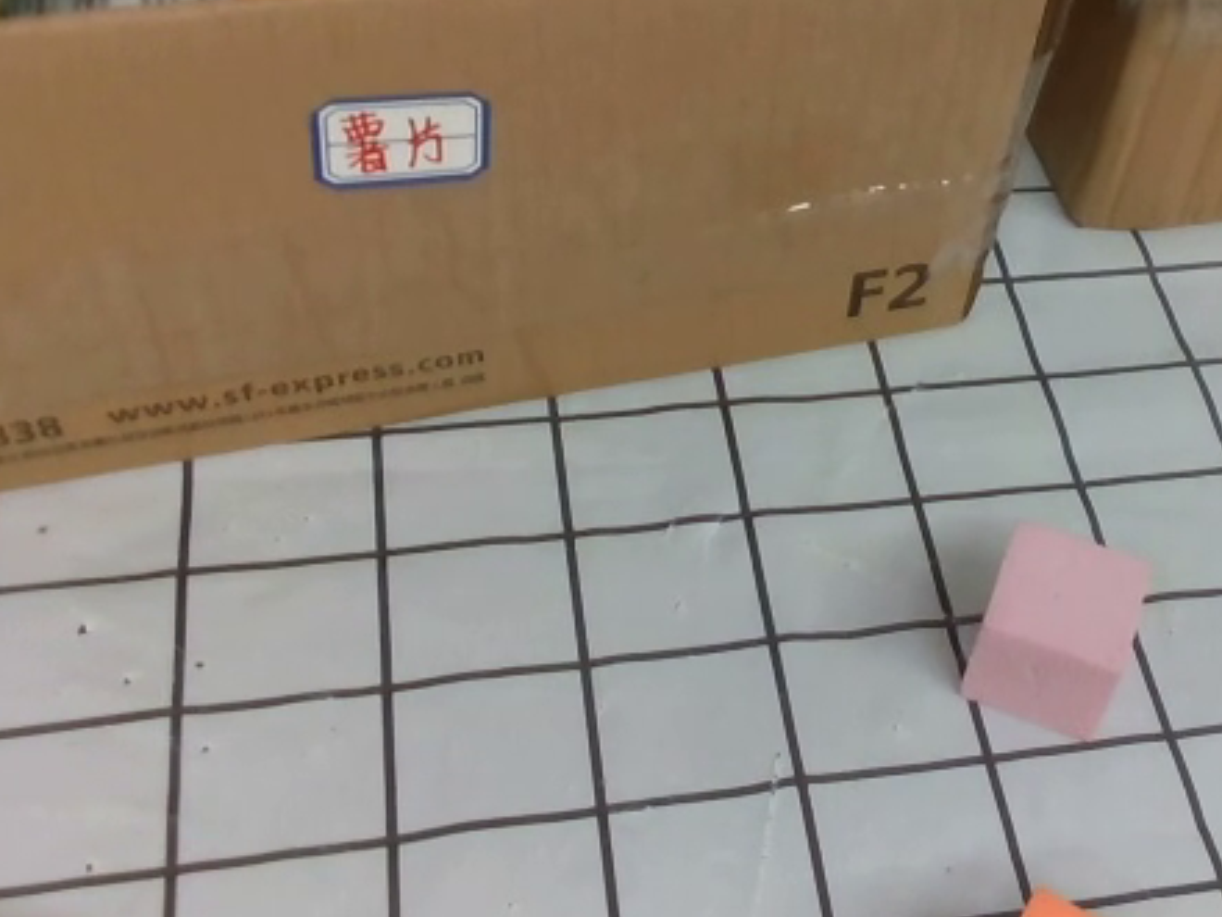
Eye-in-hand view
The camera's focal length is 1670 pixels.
> need width of the pink cube near column 1059, row 623
(Unit: centimetres)
3.5 centimetres.
